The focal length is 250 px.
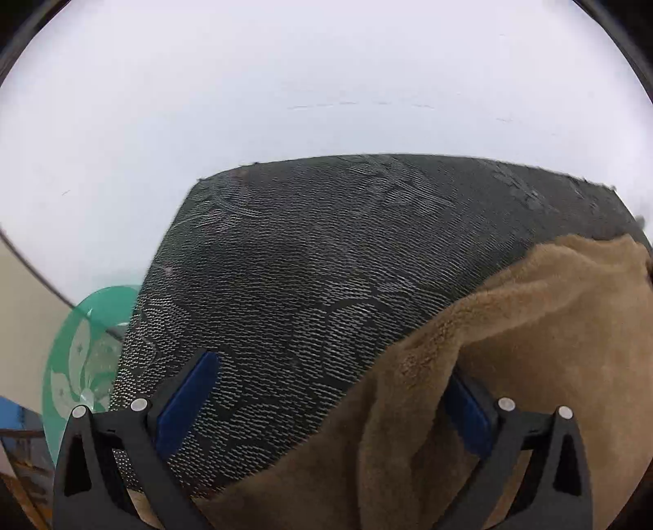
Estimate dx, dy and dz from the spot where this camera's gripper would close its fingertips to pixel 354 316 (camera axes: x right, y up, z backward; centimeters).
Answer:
(1.7, 1.3, -0.2)

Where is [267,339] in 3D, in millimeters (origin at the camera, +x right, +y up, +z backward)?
(-29, -34, -129)

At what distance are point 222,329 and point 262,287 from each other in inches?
1.36

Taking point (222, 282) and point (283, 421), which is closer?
point (283, 421)

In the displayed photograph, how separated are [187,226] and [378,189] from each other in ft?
0.534

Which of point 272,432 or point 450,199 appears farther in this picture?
point 450,199

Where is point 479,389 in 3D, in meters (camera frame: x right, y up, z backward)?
(0.059, -0.043, -0.074)

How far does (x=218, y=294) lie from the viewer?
0.147 meters

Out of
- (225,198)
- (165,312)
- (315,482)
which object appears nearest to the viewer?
(315,482)

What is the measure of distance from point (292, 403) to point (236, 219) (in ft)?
0.460

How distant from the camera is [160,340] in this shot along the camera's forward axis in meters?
0.131

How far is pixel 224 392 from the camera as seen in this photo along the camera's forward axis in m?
0.112

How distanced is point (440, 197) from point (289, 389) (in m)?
0.181

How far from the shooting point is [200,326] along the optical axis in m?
0.135

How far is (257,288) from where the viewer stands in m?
0.147

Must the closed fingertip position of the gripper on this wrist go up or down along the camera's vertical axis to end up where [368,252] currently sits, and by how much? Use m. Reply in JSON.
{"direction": "up", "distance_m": 0.049}

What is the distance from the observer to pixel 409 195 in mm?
188

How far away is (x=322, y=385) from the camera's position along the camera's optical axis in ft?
0.370

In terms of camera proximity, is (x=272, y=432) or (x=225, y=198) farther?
(x=225, y=198)

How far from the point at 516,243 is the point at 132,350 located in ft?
0.943

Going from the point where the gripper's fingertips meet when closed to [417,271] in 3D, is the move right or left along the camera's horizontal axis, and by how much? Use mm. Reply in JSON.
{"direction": "right", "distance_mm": 58}

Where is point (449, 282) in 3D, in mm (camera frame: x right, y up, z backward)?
(77, -4, -139)

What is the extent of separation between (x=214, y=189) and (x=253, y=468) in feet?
0.739

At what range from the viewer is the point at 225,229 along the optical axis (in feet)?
0.593

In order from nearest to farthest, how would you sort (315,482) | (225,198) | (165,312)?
(315,482) < (165,312) < (225,198)

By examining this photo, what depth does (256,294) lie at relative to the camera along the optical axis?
145mm

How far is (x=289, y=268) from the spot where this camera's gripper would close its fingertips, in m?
0.050
